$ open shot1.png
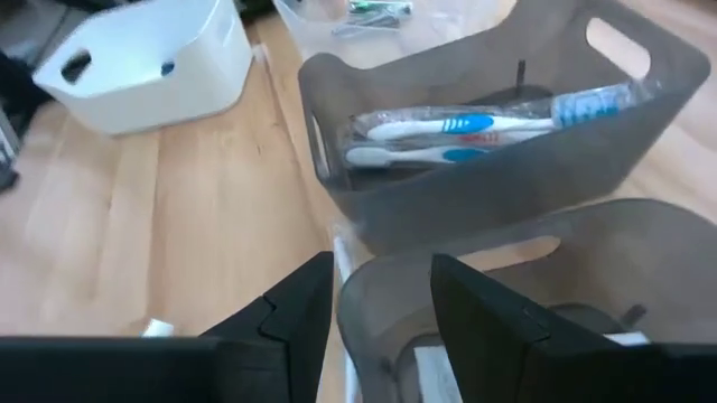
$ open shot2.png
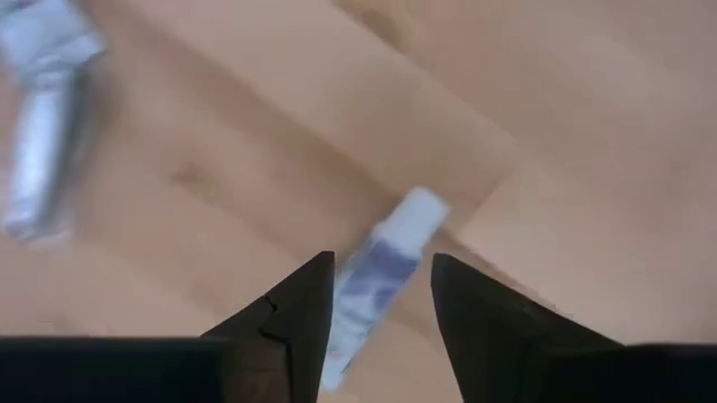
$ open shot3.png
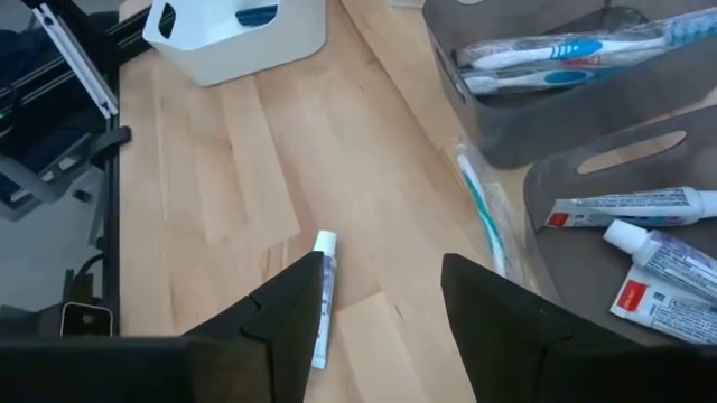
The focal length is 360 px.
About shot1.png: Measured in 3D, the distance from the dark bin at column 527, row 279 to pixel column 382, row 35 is 31.2 cm.
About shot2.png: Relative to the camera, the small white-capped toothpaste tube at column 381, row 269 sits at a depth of 13.4 cm.
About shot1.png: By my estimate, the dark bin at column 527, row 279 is 20.6 cm from the camera.
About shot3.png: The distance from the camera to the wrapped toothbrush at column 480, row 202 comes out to 27.9 cm.
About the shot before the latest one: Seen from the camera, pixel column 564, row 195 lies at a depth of 14.4 cm.
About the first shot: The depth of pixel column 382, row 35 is 40.4 cm.
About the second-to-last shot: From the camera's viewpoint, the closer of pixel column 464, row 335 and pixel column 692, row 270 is pixel column 464, row 335.
